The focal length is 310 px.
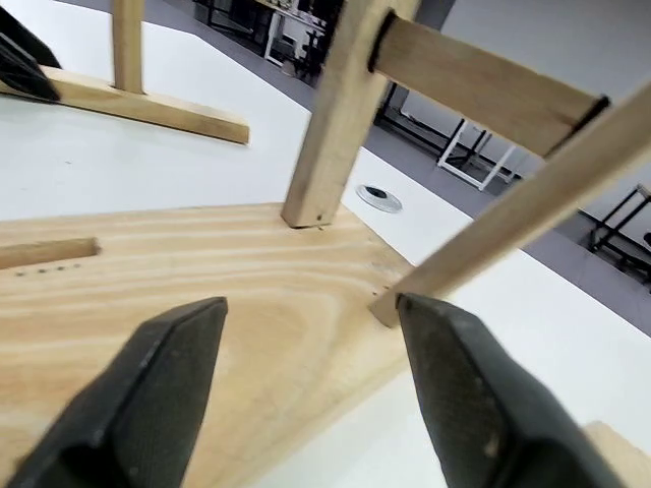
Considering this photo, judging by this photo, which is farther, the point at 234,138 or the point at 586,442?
the point at 234,138

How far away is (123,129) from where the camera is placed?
0.285 m

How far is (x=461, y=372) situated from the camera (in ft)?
0.206

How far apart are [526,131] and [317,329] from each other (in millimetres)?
135

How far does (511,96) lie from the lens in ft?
0.455

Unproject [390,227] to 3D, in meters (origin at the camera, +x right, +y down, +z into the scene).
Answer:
(0.070, -0.039, 0.328)

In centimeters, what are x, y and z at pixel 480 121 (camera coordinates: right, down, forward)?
(7.5, -6.9, 14.9)

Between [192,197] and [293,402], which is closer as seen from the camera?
[293,402]

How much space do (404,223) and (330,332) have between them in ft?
0.724

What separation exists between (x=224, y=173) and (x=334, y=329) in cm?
19.5

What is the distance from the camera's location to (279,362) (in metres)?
0.143

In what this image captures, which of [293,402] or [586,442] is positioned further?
[293,402]

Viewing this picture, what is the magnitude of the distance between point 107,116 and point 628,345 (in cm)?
55.8

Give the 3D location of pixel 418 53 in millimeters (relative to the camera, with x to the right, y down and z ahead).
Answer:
(48, -108, 158)

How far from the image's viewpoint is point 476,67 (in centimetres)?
14.5

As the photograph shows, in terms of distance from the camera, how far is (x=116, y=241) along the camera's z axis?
6.55 inches

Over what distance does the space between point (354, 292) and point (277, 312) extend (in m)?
0.057

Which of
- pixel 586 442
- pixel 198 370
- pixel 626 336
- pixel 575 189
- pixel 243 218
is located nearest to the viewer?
pixel 586 442

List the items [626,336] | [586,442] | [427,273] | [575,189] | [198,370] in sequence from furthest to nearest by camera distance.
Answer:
[626,336], [427,273], [575,189], [198,370], [586,442]

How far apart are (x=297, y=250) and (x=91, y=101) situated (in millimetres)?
250

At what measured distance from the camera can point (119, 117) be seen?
0.983 ft

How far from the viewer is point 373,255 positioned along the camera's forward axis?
24.0 cm

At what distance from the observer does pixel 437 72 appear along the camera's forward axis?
0.509 ft
